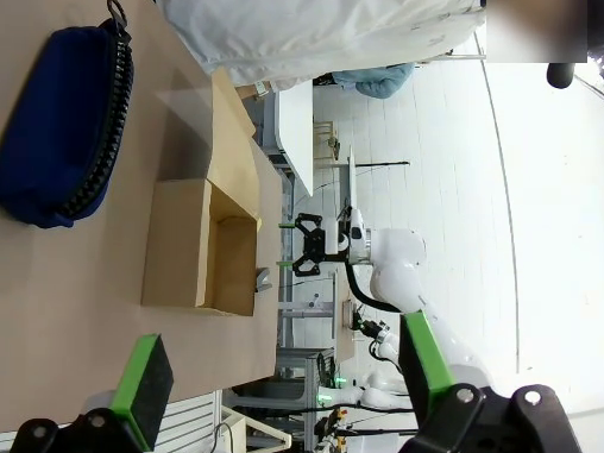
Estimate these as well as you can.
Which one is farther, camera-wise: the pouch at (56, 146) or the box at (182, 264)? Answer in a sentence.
It's the box.
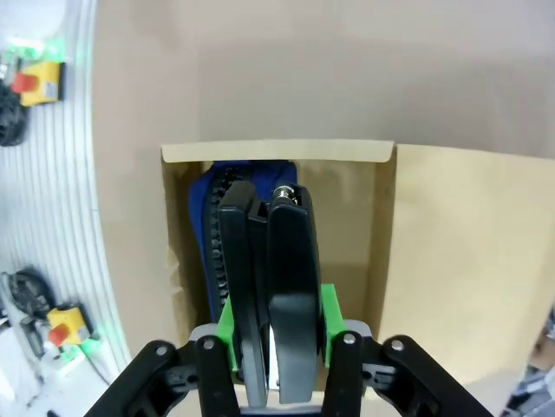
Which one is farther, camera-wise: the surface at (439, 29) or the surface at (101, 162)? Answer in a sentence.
It's the surface at (101, 162).
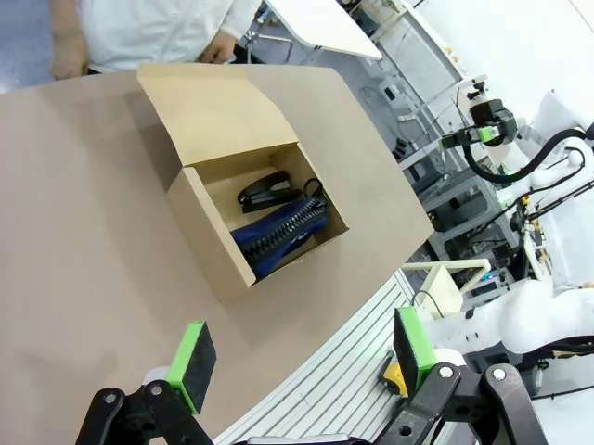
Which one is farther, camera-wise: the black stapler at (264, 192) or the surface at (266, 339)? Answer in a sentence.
It's the black stapler at (264, 192).
